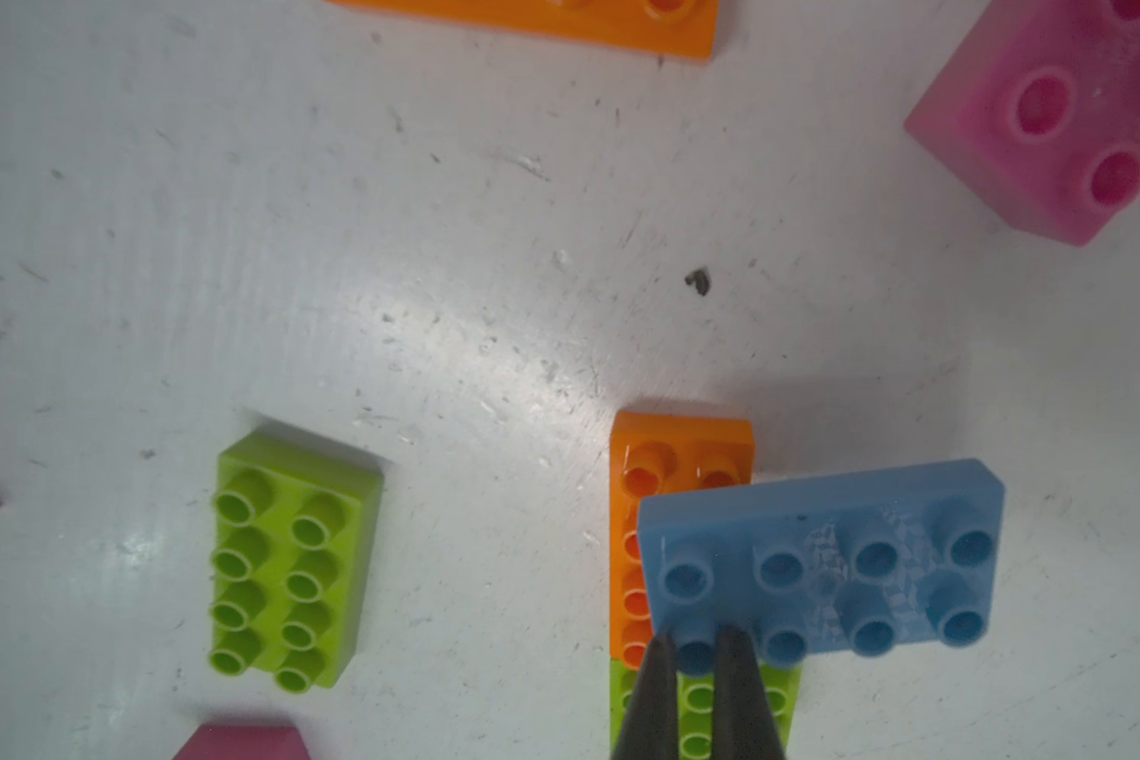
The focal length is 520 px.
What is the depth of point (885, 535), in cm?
9.4
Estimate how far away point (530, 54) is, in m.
0.094
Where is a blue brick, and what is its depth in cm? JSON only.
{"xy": [836, 563], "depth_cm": 9.8}
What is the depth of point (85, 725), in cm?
15.9
